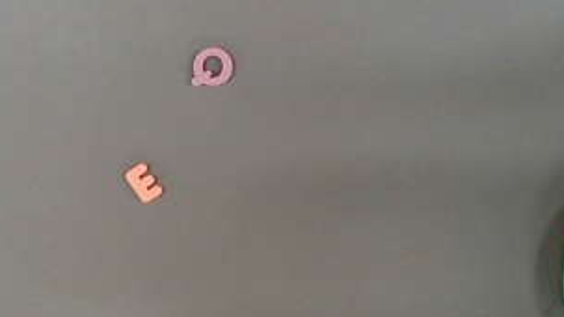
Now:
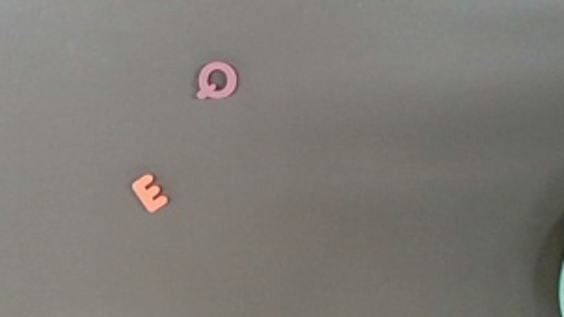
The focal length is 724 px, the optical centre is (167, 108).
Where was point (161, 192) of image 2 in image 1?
[155, 183]
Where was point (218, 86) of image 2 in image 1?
[214, 73]
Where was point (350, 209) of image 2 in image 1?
[350, 198]
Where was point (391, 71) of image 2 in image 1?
[393, 56]
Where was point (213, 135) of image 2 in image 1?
[208, 123]
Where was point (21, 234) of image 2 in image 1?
[12, 226]
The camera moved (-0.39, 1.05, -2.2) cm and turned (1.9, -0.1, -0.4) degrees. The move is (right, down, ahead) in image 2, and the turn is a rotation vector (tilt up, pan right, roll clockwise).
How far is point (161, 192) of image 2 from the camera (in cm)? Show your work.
Same point in image 1: (155, 183)
Lens distortion: small
Without the rotation = (155, 183) rotated by (-1.9, 0.1, 0.4) degrees = (156, 207)
Parallax in y = 207 − 192 = 15 px
Pixels from centre = 207 − 108 = 99 px
Depth = (focal length × move down − pixels from centre × move ahead) ÷ parallax = (724 × 1.05 − 99 × (-2.2)) ÷ 15 = (760.2 − (-217.8)) ÷ 15 = 978 ÷ 15 = 65.2 cm
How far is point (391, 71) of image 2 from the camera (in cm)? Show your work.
Same point in image 1: (393, 56)
Lens distortion: small
Without the rotation = (393, 56) rotated by (-1.9, 0.1, 0.4) degrees = (394, 82)
Parallax in y = 82 − 71 = 11 px
Pixels from centre = 82 − 108 = -26 px
Depth = (focal length × move down − pixels from centre × move ahead) ÷ parallax = (724 × 1.05 − (-26) × (-2.2)) ÷ 11 = (760.2 − 57.2) ÷ 11 = 703 ÷ 11 = 63.9 cm
